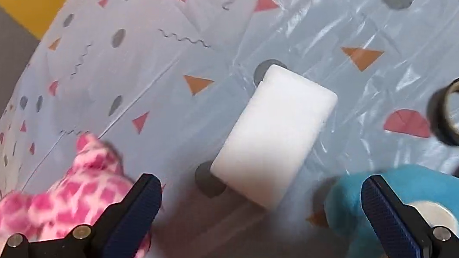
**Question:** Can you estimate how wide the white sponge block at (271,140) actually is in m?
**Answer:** 0.055 meters

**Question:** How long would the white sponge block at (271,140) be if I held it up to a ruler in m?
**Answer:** 0.091 meters

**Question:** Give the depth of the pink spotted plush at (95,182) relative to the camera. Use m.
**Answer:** 0.172 meters

